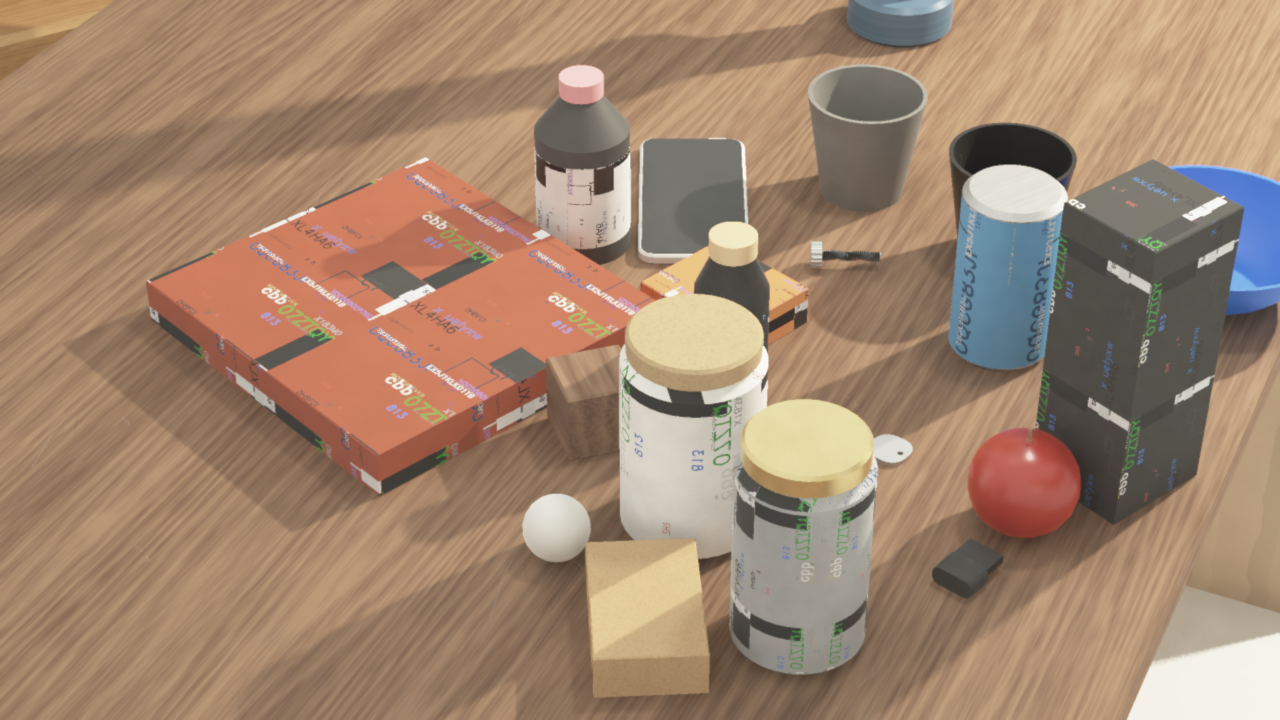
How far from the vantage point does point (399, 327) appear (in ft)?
4.978

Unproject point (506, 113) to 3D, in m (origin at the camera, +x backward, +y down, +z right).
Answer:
(-1.805, -0.189, -0.102)

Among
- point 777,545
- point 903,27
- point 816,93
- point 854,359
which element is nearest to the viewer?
point 777,545

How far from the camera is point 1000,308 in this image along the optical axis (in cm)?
150.1

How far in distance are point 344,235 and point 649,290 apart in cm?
21.6

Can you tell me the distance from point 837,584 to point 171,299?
20.65 inches

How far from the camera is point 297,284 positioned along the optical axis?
5.109 ft

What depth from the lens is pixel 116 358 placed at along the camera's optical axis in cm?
154.5

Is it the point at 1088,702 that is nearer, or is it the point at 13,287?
the point at 1088,702

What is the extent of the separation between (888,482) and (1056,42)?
593 millimetres

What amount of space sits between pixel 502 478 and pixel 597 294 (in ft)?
0.543

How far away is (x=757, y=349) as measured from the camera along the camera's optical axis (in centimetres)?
131.9

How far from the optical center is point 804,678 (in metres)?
1.302

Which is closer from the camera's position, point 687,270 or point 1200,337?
point 1200,337

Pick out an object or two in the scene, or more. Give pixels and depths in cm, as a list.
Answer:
- box [395, 319]: 152.5 cm
- can [1005, 267]: 148.2 cm

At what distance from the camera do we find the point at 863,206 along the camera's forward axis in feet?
5.538

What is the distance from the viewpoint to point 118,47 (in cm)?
188.9

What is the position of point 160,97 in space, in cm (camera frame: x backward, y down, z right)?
(-182.4, -20.4, -37.2)
